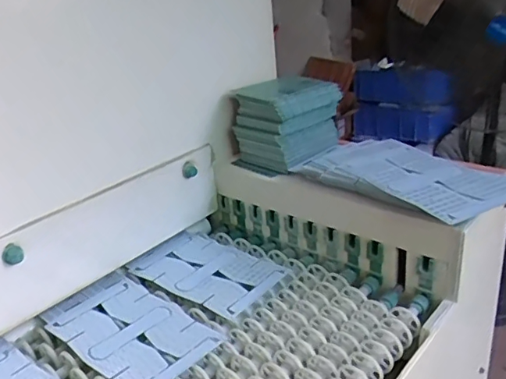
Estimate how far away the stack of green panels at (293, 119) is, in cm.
87.1
